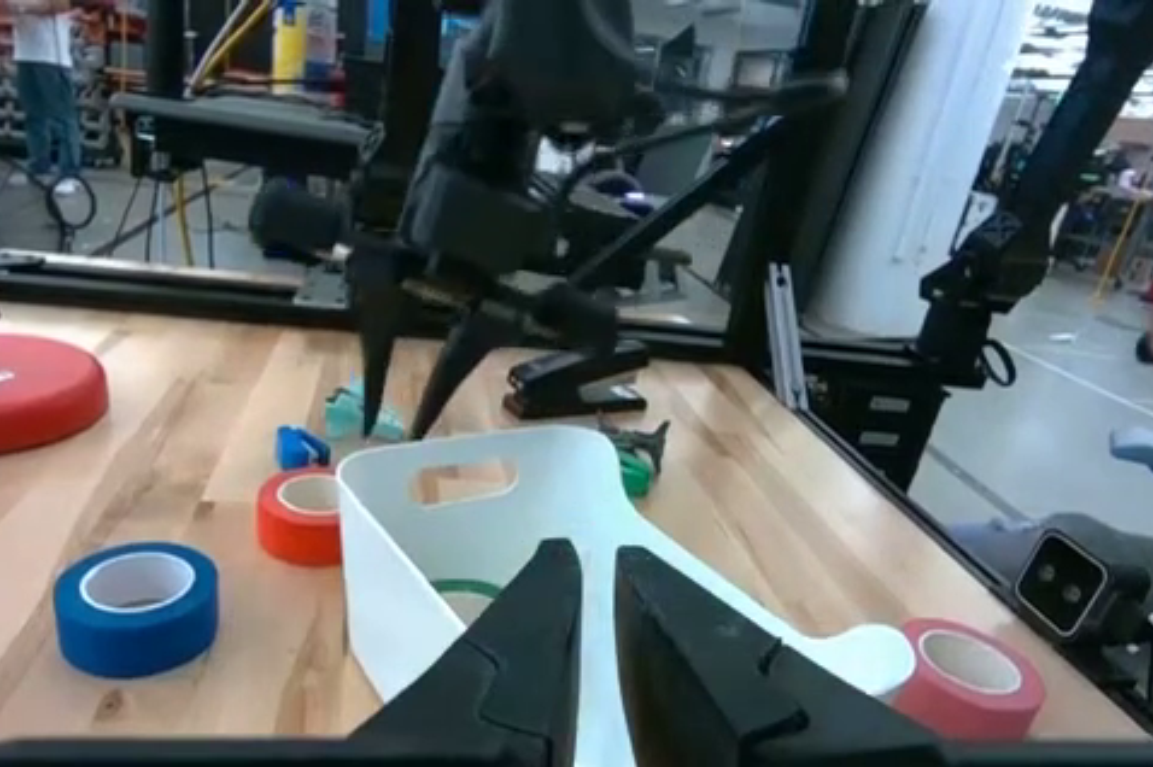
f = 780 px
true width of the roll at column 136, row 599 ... 6.2 cm.
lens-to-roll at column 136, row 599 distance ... 33.3 cm.
